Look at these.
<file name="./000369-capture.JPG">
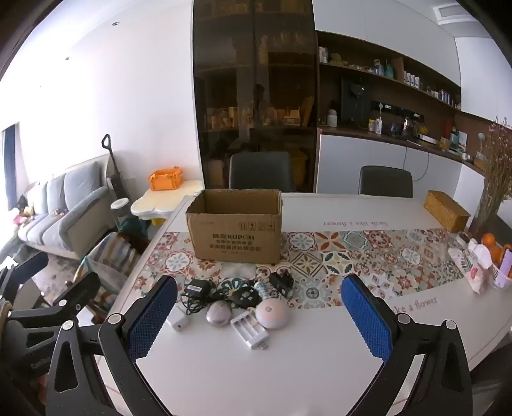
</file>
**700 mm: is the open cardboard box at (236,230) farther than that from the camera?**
no

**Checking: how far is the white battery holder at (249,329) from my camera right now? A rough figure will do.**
353 mm

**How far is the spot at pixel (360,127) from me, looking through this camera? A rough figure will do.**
1367 mm

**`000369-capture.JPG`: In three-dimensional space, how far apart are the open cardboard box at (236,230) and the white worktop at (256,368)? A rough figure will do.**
307 mm

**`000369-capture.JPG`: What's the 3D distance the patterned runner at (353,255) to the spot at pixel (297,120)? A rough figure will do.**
1102 mm

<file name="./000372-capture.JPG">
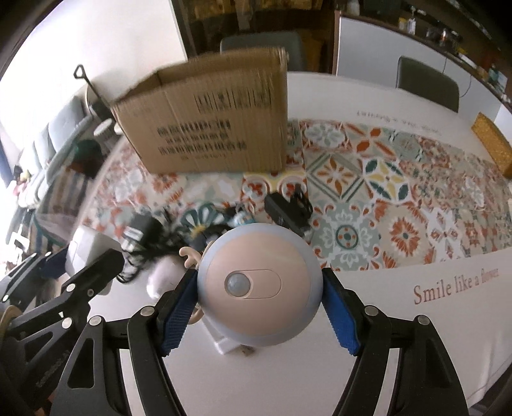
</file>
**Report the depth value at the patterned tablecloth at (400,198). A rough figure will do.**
241 mm

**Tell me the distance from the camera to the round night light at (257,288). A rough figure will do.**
90 mm

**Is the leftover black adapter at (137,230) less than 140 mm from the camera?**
no

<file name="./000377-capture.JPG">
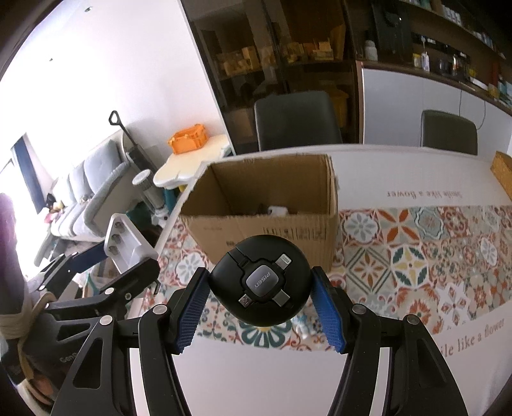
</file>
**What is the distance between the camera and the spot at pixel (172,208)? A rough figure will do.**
1493 mm

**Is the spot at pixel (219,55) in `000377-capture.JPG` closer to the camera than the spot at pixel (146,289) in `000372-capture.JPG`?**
no

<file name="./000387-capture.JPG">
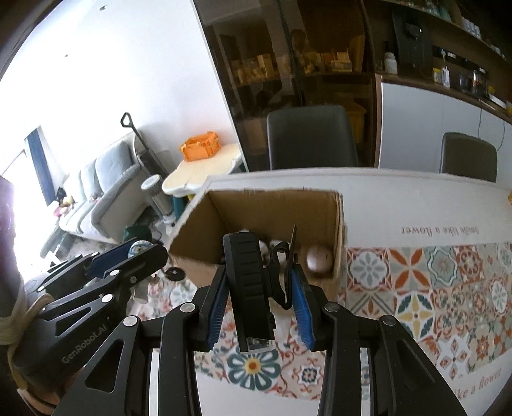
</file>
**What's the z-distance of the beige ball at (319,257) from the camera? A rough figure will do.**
327 mm

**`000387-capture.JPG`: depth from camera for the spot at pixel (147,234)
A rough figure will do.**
523 mm

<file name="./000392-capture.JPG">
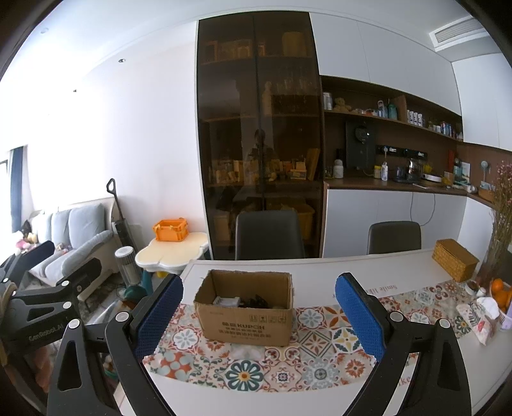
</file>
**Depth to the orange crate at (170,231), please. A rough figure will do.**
1600 mm

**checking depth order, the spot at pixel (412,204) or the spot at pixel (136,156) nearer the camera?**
the spot at pixel (412,204)

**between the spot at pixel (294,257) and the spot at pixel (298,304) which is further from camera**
the spot at pixel (294,257)

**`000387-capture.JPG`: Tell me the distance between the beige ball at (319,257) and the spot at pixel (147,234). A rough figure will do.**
479 mm

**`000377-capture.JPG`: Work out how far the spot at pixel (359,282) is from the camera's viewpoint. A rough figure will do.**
302 mm

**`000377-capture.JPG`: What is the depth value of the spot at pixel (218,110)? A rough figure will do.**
1071 mm

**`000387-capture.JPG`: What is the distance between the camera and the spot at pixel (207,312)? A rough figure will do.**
77 mm

